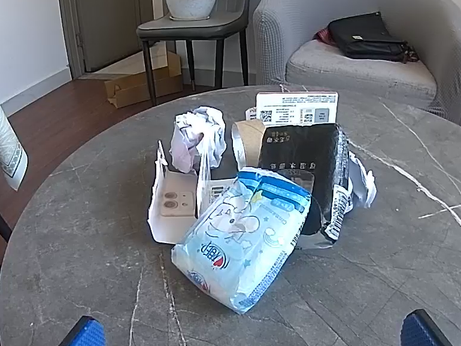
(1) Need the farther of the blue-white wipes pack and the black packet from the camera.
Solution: The black packet
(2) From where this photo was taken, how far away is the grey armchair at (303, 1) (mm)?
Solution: 1190 mm
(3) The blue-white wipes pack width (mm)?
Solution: 75 mm
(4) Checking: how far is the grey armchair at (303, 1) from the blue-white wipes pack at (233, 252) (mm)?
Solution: 1288 mm
